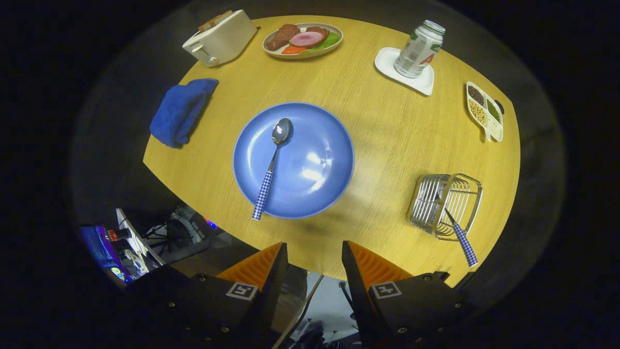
Question: Measure the blue plate at pixel 321,141 to the spoon at pixel 272,164, straight line. [centimetres] Answer in JSON.
Answer: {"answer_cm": 9.2}

Question: What is the true 3D distance from the spot at 212,122 to the spot at 354,239? [centimetres] Answer in JSON.
Answer: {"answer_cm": 40.7}

Question: Estimate depth: the spoon at pixel 272,164. [centimetres] Answer in JSON.
Answer: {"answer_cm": 27.4}

Question: Which is closer to where the photo was taken from, the spot at 243,67 or the spot at 354,239? Answer in JSON.
Answer: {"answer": "spot at 354,239"}

Question: Going by depth from the camera, is the spot at 239,152 the nearer one relative to the spot at 187,144? Answer in JSON.
Answer: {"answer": true}

